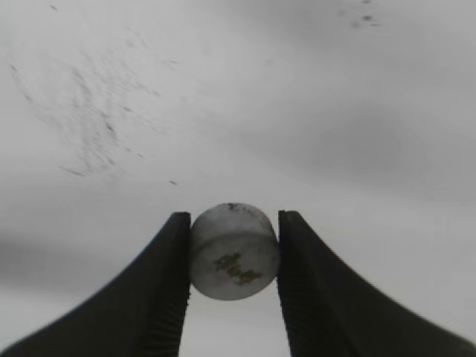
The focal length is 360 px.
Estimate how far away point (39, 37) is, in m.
0.21
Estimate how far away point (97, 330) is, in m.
0.06
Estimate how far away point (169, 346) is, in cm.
8.3
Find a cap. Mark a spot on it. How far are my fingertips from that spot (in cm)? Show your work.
Where the fingertips would meet: pixel (236, 241), depth ≈ 12.1 cm
Cap: pixel (232, 251), depth ≈ 10.4 cm
Forward = object depth - fingertip depth = 10.4 - 12.1 = -1.7 cm
Right of the fingertips ≈ -0.1 cm
Down from the fingertips ≈ -0.1 cm
Total distance = sqrt(forward^2 + right^2 + down^2) = sqrt((-1.7)^2 + (-0.1)^2 + (-0.1)^2) = 1.7 cm
